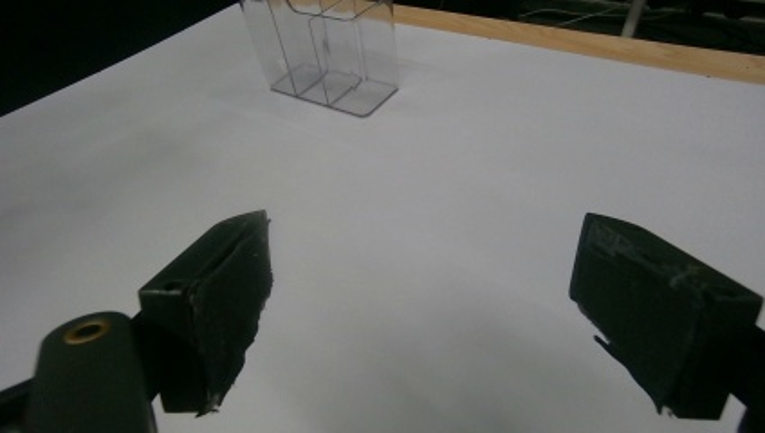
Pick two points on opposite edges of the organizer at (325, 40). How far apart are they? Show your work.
Physical span ≈ 13.3 cm
Opposite edges: (258, 58), (396, 58)
Apparent span = 396 − 258 = 138 px
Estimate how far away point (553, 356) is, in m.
0.194
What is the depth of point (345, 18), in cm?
28.5
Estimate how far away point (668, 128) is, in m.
0.295
